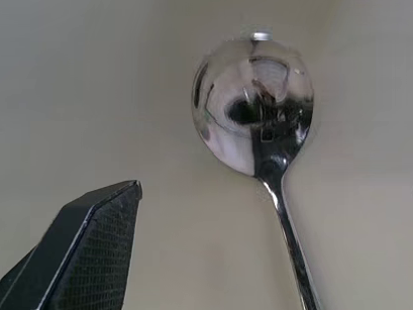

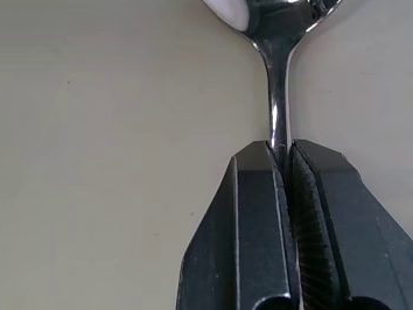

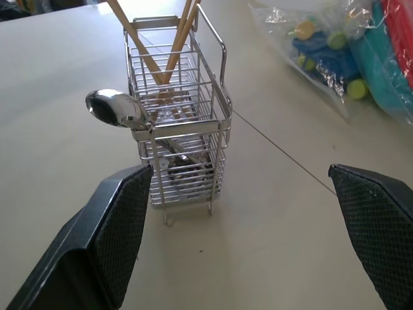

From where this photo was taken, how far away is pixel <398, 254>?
It's roughly 6.5 cm from the lens.
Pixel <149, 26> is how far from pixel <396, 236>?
Straight line: 32.3 cm.
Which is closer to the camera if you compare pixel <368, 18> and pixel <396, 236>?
Pixel <396, 236>, by the look of it.
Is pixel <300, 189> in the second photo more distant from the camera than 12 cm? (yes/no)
no
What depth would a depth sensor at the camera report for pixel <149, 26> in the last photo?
I'd say 30.7 cm.
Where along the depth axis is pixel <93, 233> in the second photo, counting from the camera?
10.8 cm from the camera.
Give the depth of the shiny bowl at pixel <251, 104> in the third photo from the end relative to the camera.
Approximately 14.1 cm.
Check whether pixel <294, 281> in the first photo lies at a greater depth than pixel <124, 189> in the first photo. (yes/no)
yes
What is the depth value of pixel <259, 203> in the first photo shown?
About 14.3 cm from the camera.
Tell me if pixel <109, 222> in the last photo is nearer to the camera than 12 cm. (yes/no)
yes
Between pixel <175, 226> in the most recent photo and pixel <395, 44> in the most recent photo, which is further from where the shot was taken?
Probably pixel <395, 44> in the most recent photo.
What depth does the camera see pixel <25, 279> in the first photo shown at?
Its depth is about 6.1 cm.
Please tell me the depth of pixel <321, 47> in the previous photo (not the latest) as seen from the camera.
That's 10.5 cm.
